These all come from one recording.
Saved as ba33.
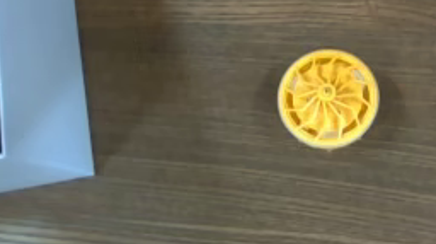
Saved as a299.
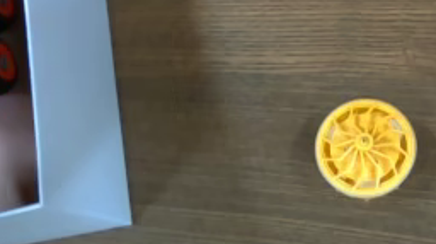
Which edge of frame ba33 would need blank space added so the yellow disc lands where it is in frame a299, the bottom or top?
top
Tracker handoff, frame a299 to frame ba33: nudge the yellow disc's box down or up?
up
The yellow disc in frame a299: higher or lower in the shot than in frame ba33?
lower
